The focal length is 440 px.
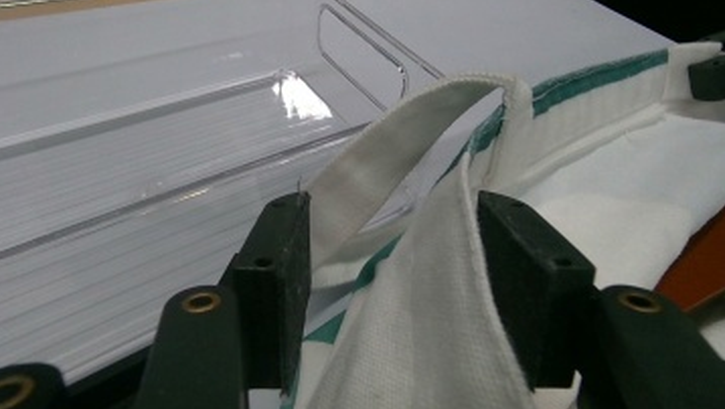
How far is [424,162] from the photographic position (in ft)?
0.912

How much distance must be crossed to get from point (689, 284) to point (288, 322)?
0.178 metres

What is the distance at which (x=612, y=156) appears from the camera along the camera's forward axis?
8.31 inches

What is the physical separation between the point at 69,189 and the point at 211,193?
0.239 ft

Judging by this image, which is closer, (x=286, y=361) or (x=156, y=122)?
(x=286, y=361)

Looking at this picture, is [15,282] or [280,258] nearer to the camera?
[280,258]

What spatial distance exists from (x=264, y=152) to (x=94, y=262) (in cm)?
10.9

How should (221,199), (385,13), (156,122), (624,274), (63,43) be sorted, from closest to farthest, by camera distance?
(624,274) → (221,199) → (156,122) → (63,43) → (385,13)

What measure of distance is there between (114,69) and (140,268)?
0.560 feet

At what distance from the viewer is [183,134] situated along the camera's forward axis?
26.5 cm

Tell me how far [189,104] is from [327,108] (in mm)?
91

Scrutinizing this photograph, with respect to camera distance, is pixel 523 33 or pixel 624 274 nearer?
pixel 624 274

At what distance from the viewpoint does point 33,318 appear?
0.586 ft

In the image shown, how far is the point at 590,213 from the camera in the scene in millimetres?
190

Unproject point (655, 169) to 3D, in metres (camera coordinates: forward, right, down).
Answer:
(0.210, 0.138, -0.017)

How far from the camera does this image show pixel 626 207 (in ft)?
0.639

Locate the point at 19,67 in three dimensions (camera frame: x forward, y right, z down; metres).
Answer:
(0.286, -0.231, -0.092)

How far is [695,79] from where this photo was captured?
234mm

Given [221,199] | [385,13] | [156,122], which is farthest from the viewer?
[385,13]

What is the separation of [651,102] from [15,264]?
12.69 inches

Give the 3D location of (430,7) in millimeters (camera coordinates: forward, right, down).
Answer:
(435, 67, -195)

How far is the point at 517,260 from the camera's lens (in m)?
0.082

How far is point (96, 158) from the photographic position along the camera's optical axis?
0.242 metres
